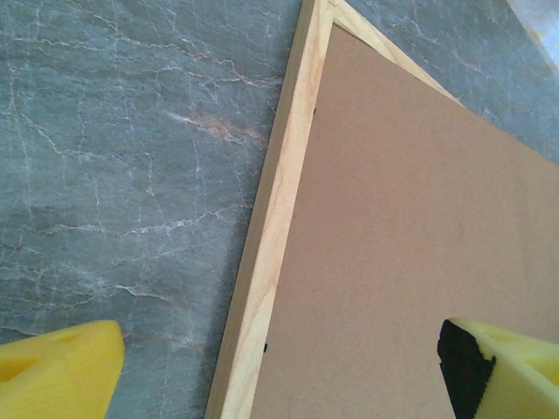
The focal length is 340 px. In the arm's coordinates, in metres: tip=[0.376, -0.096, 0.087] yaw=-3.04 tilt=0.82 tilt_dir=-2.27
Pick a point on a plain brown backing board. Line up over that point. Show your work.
Plain brown backing board: pixel (425, 220)
Going straight down, the gripper lands at: (179, 300)
Error right in the picture ≈ 0.171 m
Error up in the picture ≈ 0.039 m
Picture right, in the arm's axes = (cos(yaw), sin(yaw)) = (cos(-3.04), sin(-3.04)) = (-0.995, -0.101)
Picture up, in the arm's axes = (-sin(yaw), cos(yaw)) = (0.101, -0.995)
Move = error right · picture right + error up · picture up = 0.171 · (-0.995, -0.101) + 0.039 · (0.101, -0.995) = (-0.166, -0.056) m
New position = tip + move = (0.376, -0.096) + (-0.166, -0.056) = (0.210, -0.152) m
Length of the move = √((-0.166)² + (-0.056)²) = 0.175 m
Already lined up (within 0.02 m)? 0.175 ≥ 0.02, so no
